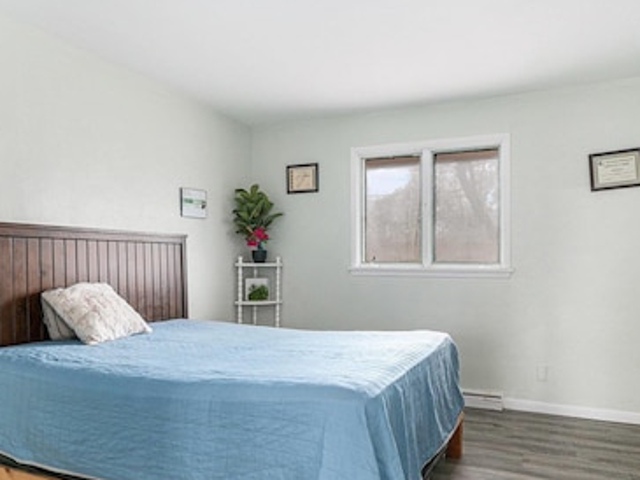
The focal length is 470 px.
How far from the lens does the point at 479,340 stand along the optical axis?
386 centimetres

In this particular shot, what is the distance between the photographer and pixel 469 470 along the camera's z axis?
2.60 metres

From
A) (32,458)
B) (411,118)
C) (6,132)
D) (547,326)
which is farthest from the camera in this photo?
(411,118)

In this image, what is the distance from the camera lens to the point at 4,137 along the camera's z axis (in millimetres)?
2883

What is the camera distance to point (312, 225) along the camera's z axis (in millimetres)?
4629

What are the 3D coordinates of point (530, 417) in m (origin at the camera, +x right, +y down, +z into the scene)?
(1.65, 1.40, 3.48)

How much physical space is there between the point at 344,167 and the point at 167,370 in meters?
2.94

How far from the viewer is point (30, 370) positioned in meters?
2.15

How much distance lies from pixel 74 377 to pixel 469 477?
2.08 meters

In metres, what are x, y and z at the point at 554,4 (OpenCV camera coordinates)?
(1.26, -1.24, 2.55)

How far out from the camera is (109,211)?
3489 millimetres

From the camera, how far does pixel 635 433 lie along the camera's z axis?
122 inches

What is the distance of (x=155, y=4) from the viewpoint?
2723 millimetres

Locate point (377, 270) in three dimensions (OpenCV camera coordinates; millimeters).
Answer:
(548, 296, 4322)

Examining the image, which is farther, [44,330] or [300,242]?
[300,242]

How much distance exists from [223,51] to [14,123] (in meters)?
1.31

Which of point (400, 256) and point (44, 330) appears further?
point (400, 256)

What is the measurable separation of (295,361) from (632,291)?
2.76 meters

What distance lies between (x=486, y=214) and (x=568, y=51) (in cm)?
138

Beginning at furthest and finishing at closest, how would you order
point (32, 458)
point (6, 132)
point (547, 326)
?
point (547, 326) → point (6, 132) → point (32, 458)

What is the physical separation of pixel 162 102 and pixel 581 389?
13.2 feet

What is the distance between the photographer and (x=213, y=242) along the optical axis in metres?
4.43
